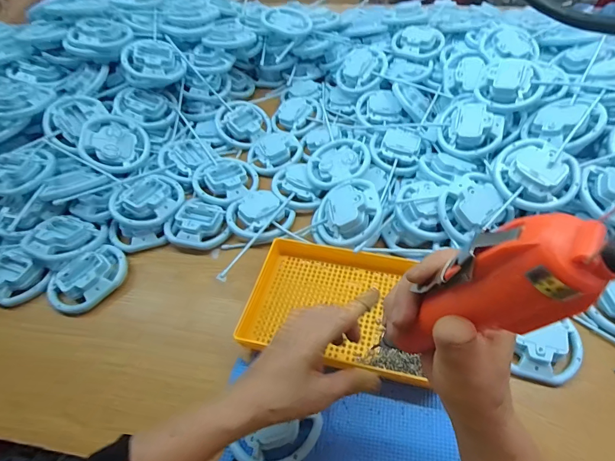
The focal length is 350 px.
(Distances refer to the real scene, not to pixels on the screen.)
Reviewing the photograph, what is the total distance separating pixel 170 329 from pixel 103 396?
99mm

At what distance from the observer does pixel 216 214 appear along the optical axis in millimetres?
568

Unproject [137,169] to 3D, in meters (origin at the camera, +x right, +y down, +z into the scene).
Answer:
(-0.286, -0.105, 0.644)

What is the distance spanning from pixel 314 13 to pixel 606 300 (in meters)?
0.780

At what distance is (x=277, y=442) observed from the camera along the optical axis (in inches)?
14.29

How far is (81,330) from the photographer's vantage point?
1.682 feet

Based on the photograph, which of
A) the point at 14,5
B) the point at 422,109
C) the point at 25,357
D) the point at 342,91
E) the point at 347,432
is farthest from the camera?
the point at 14,5

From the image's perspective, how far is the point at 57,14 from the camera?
746mm

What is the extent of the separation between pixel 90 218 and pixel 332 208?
1.252 ft

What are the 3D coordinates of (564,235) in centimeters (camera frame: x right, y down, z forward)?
(10.0, 0.2, 12.6)

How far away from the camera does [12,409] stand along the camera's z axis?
474mm

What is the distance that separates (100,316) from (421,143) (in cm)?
54.8

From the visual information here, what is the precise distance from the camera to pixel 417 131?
1.908 ft

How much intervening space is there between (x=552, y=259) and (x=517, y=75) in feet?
1.667

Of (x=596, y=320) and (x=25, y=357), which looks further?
(x=25, y=357)

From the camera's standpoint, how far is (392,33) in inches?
29.00

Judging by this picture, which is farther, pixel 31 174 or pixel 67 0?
pixel 67 0

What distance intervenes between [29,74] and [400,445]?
0.880m

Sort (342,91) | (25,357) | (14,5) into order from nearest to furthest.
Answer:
(25,357) → (342,91) → (14,5)

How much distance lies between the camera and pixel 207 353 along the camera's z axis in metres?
0.473

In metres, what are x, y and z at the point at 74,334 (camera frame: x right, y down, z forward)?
(-0.307, 0.139, 0.512)

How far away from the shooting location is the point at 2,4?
3.872ft

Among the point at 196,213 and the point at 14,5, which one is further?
the point at 14,5
